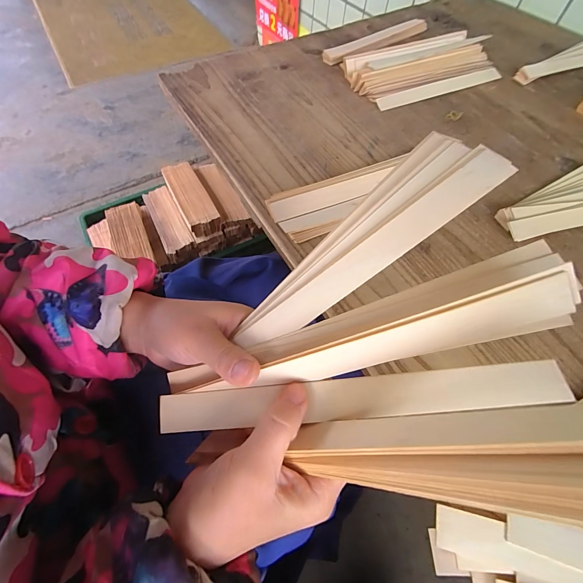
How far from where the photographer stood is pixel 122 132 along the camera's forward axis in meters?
1.284

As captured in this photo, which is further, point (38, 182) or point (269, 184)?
point (38, 182)

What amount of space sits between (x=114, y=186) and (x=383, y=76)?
0.985 m

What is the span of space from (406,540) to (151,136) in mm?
1512

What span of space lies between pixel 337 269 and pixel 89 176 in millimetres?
1270

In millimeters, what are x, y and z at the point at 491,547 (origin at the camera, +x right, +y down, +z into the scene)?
(127, 162, 201)

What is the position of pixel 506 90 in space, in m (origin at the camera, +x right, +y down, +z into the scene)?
(0.357, -0.334, 0.516)

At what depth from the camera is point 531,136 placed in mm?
455

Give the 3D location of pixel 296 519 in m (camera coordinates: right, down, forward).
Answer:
(0.003, 0.123, 0.170)

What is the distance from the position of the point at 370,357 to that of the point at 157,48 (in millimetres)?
2176

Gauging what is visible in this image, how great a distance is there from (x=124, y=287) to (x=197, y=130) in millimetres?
340

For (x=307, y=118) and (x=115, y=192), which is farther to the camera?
(x=115, y=192)

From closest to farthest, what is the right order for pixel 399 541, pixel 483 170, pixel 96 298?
pixel 483 170 < pixel 96 298 < pixel 399 541

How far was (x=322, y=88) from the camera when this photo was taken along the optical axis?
1.680 ft

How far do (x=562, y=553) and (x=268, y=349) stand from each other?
0.223m

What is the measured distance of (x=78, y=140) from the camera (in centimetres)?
124.4

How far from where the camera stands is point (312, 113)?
484 mm

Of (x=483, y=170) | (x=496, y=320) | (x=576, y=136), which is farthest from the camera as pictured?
(x=576, y=136)

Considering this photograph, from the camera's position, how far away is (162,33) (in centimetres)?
176.7

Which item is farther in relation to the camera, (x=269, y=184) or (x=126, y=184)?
(x=126, y=184)

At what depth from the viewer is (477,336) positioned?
0.176 metres

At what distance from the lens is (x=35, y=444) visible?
19.8 cm

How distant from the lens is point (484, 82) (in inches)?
20.41
